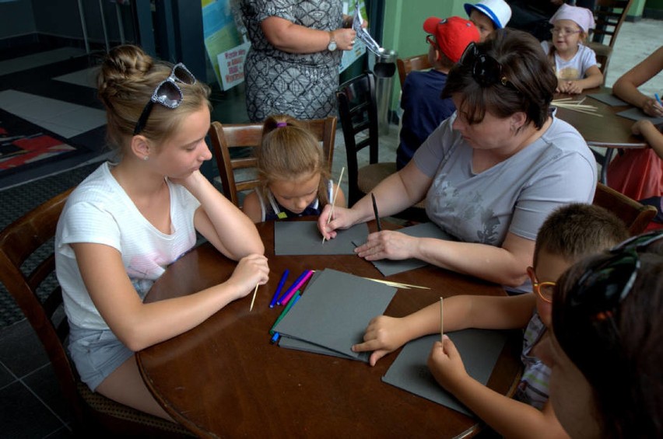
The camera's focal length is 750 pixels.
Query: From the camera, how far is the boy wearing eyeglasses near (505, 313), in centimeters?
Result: about 148.2 centimeters
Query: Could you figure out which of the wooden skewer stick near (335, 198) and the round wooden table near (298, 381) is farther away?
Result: the wooden skewer stick
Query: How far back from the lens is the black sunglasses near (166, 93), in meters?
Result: about 1.511 meters
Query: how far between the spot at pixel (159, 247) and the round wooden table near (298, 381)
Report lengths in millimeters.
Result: about 524 millimeters
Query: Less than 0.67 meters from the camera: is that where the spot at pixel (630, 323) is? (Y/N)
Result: N
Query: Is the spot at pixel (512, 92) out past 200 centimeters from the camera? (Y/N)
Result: N
